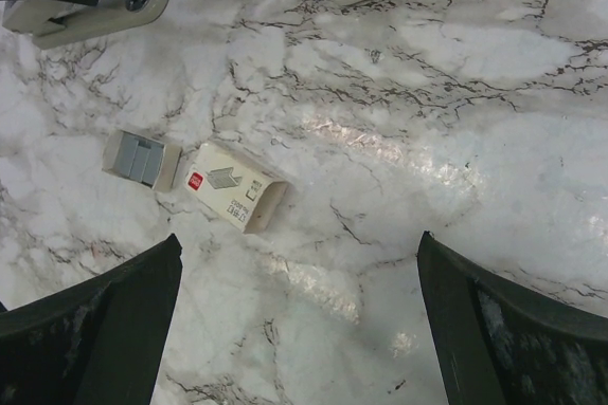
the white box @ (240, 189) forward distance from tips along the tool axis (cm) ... 6.2
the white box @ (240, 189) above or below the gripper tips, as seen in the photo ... above
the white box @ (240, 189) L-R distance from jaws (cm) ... 3.2 left
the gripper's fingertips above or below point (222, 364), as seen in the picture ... above
